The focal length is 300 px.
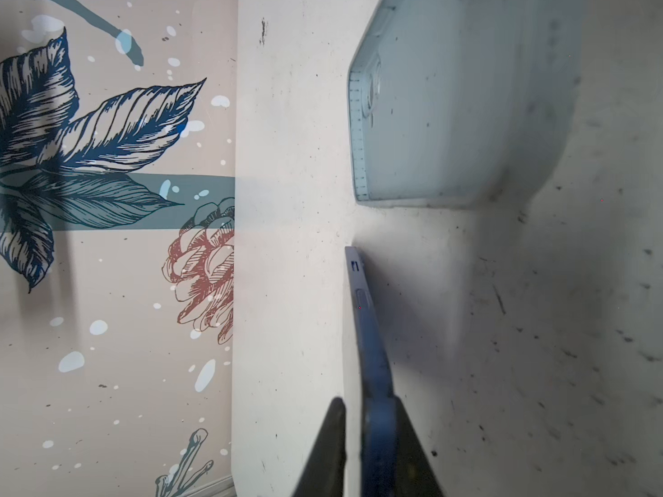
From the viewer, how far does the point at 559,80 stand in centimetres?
9.2

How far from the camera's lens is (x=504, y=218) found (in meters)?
0.111

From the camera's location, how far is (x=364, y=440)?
2.71 inches

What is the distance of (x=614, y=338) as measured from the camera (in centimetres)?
8.4

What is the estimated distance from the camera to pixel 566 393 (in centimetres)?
9.7

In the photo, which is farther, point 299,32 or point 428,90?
point 299,32

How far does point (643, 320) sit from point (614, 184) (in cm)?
3.7

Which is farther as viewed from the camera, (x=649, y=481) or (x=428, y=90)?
(x=428, y=90)

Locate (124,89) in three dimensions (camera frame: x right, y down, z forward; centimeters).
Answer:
(-29.4, -21.4, 46.3)

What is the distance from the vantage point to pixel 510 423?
0.116m

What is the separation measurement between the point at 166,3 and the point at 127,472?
75.1cm

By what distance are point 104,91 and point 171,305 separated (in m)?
0.323

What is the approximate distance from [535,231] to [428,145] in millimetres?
64

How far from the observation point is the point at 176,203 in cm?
53.1

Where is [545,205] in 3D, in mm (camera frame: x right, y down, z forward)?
(75, -14, 98)

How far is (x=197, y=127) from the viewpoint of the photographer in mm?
511

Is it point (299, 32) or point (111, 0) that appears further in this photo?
point (111, 0)

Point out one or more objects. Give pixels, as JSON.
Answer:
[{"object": "blue phone", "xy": [369, 338]}]
